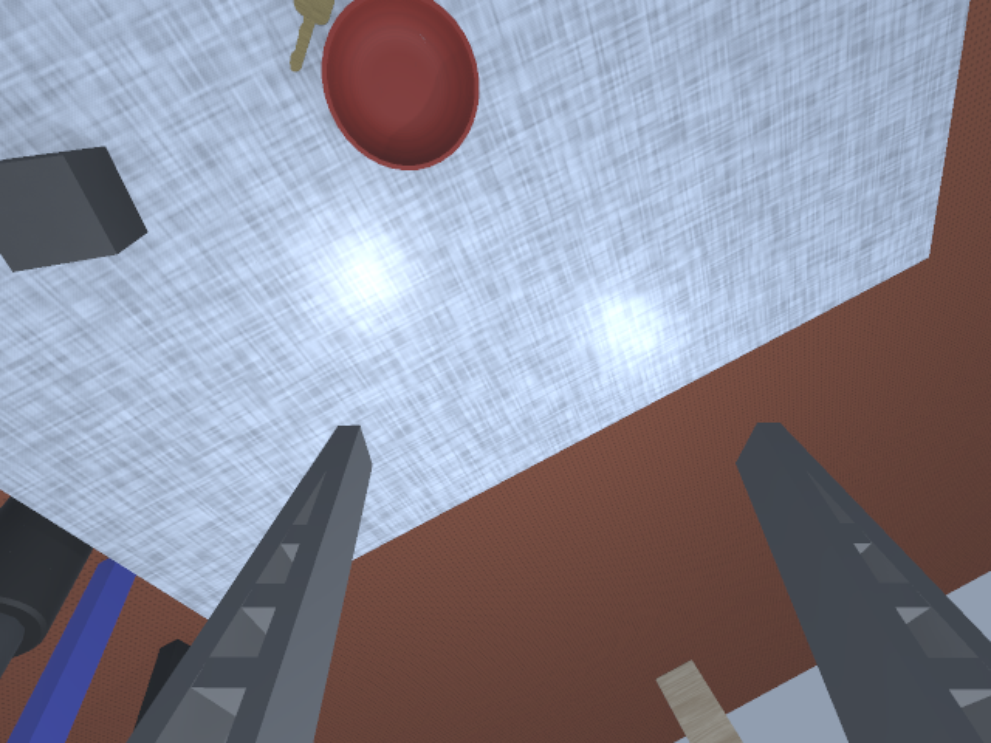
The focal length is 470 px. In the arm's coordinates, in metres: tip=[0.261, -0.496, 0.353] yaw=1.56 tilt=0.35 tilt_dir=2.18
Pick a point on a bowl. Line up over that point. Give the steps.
Bowl: at (400, 81)
Going straight down, the gripper lands at: (398, 188)
Gap right in the picture ~ 0.008 m
Gap up in the picture ~ 0.066 m
Picture right, in the arm's axes = (cos(yaw), sin(yaw)) = (cos(1.56), sin(1.56)) = (0.011, 1.000)
Picture up, in the arm's axes = (-sin(yaw), cos(yaw)) = (-1.000, 0.011)
Move = gap right * picture right + gap up * picture up = 0.008 * (0.011, 1.000) + 0.066 * (-1.000, 0.011) = (-0.066, 0.009) m
Target = tip + move = (0.261, -0.496) + (-0.066, 0.009) = (0.195, -0.487) m
Distance to move = sqrt((-0.066)**2 + 0.009**2) = 0.067 m
Lined up before the move (within 0.02 m)? 0.067 >= 0.02, so no
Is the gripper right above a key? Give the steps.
Key: at (305, 30)
Going straight down, the gripper lands at: (398, 188)
Gap right in the picture ~ -0.044 m
Gap up in the picture ~ 0.093 m
Picture right, in the arm's axes = (cos(yaw), sin(yaw)) = (cos(1.56), sin(1.56)) = (0.011, 1.000)
Picture up, in the arm's axes = (-sin(yaw), cos(yaw)) = (-1.000, 0.011)
Move = gap right * picture right + gap up * picture up = -0.044 * (0.011, 1.000) + 0.093 * (-1.000, 0.011) = (-0.093, -0.043) m
Target = tip + move = (0.261, -0.496) + (-0.093, -0.043) = (0.168, -0.539) m
Distance to move = sqrt((-0.093)**2 + (-0.043)**2) = 0.102 m
Lined up (within 0.02 m)? 0.102 >= 0.02, so no
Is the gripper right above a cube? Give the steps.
Cube: at (64, 209)
Going straight down, the gripper lands at: (398, 188)
Gap right in the picture ~ -0.181 m
Gap up in the picture ~ 0.009 m, ignoring height (the point only appears below the landing spot because of the viewpoint)
Picture right, in the arm's axes = (cos(yaw), sin(yaw)) = (cos(1.56), sin(1.56)) = (0.011, 1.000)
Picture up, in the arm's axes = (-sin(yaw), cos(yaw)) = (-1.000, 0.011)
Move = gap right * picture right + gap up * picture up = -0.181 * (0.011, 1.000) + 0.009 * (-1.000, 0.011) = (-0.011, -0.181) m
Target = tip + move = (0.261, -0.496) + (-0.011, -0.181) = (0.250, -0.677) m
Distance to move = sqrt((-0.011)**2 + (-0.181)**2) = 0.181 m
Lined up (within 0.02 m)? 0.181 >= 0.02, so no
